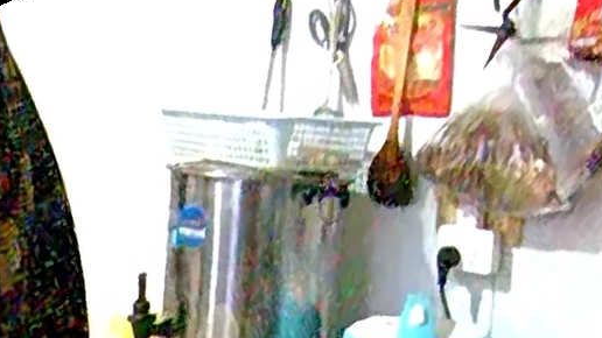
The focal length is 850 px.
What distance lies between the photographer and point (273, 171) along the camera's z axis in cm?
130.9

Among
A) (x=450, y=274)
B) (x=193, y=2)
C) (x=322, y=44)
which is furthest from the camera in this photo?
(x=193, y=2)

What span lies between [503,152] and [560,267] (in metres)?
0.223

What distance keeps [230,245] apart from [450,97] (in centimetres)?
41.1

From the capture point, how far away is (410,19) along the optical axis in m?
1.371

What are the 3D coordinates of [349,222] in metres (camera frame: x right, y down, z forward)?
(0.075, 0.082, 1.317)

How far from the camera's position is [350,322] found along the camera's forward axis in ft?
4.222

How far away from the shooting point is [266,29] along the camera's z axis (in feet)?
5.183

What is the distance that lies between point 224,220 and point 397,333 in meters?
0.322

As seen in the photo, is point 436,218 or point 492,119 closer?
point 492,119

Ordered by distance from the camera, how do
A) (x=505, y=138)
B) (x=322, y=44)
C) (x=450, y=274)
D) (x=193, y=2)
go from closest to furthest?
1. (x=505, y=138)
2. (x=450, y=274)
3. (x=322, y=44)
4. (x=193, y=2)

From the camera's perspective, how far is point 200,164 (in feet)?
4.429

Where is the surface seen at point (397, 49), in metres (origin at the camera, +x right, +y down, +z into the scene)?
(0.157, -0.195, 1.387)

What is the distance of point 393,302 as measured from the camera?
1.248 metres

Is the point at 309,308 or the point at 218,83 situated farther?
the point at 218,83

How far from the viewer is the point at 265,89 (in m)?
1.555

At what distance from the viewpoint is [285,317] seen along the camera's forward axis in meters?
1.331

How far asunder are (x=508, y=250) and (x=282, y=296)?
0.355 meters

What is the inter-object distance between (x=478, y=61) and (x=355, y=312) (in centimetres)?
42.3

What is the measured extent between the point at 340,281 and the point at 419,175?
0.206 meters

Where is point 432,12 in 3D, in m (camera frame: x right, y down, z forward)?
(0.208, -0.249, 1.342)

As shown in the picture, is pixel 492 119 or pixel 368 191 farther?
pixel 368 191

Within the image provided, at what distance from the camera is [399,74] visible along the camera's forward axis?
138.0 cm
